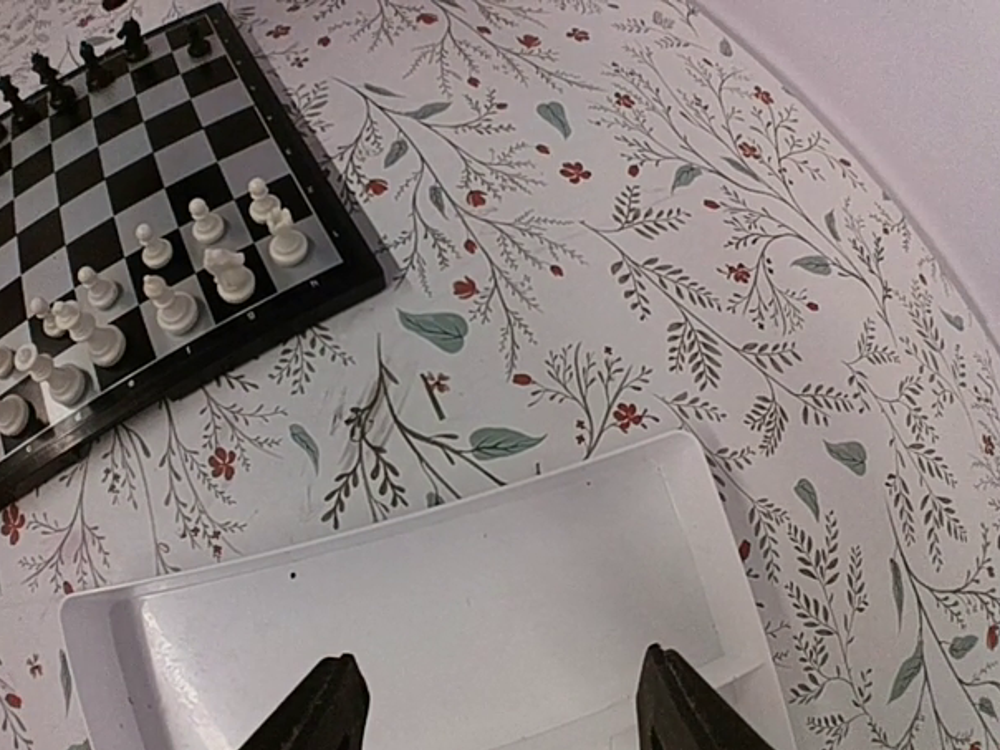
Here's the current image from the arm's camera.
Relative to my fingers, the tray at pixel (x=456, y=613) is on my left.
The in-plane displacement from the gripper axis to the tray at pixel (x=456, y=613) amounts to 1.5 centimeters left and 8.4 centimeters down.
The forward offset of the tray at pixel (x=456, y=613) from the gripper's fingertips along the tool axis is 9.4 centimeters.
